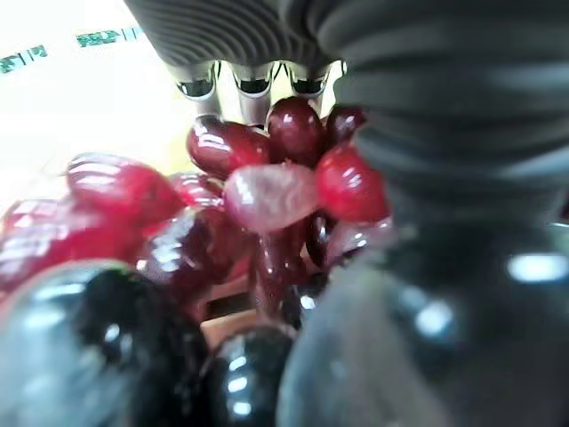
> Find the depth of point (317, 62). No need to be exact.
About 9 centimeters.
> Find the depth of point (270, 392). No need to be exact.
About 6 centimeters.
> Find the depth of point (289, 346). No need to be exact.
About 7 centimeters.
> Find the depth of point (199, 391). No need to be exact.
About 6 centimeters.
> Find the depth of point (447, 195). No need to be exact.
About 6 centimeters.
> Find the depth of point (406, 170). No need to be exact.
About 6 centimeters.
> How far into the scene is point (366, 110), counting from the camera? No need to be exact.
Depth: 6 centimeters.
